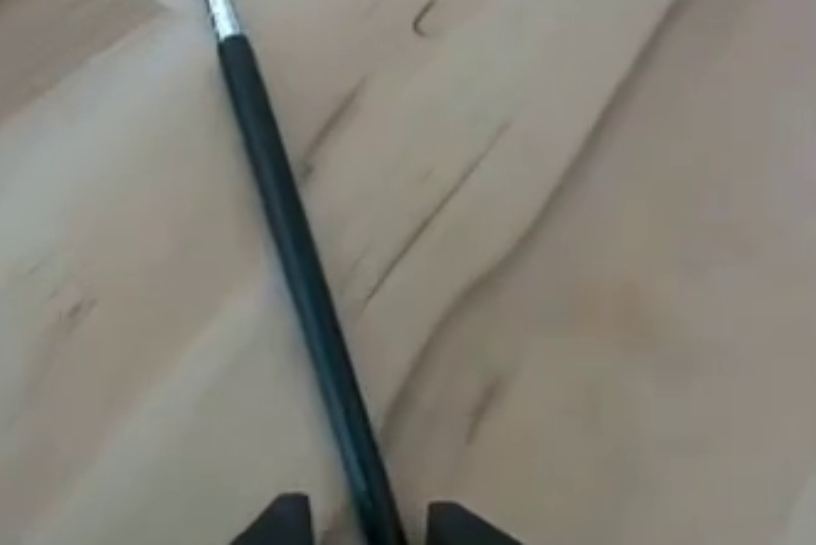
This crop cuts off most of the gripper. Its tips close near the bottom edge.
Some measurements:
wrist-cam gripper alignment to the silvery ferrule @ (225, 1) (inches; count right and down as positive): [-1.0, -2.9]
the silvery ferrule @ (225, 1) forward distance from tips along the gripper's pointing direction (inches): 2.9
